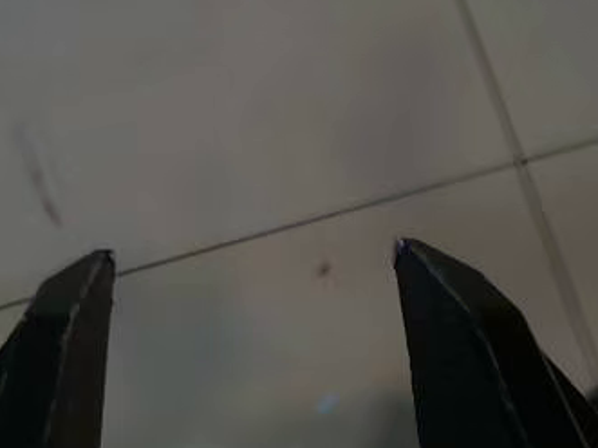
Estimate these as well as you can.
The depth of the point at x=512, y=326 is 8.8cm.
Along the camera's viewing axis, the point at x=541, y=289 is 69.9cm out.
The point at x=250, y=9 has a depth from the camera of 78.5cm.
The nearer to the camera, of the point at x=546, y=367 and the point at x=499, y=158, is the point at x=546, y=367.
